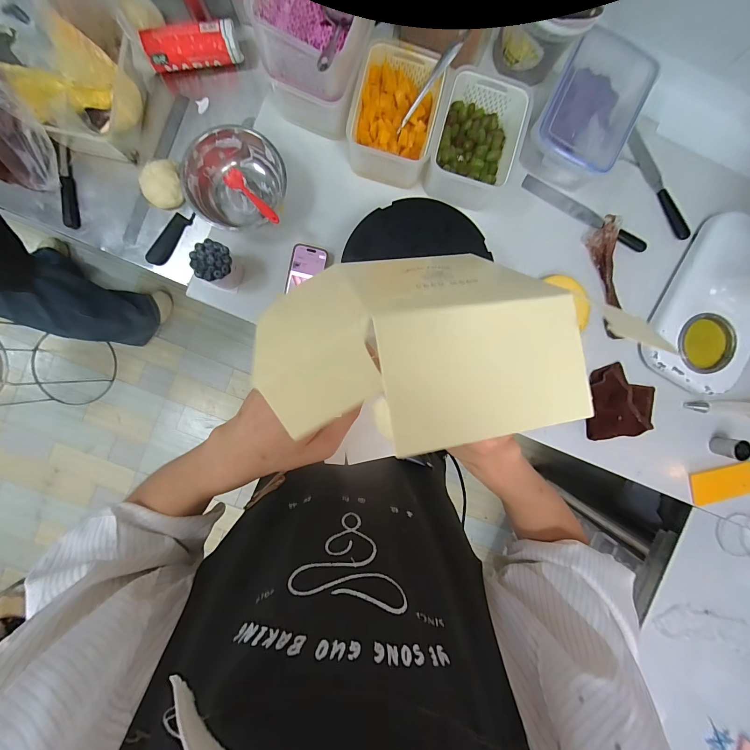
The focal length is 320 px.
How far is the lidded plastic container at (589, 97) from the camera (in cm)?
65.8
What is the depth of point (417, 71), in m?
0.602
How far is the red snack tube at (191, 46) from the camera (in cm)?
63.5
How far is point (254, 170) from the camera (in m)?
0.589
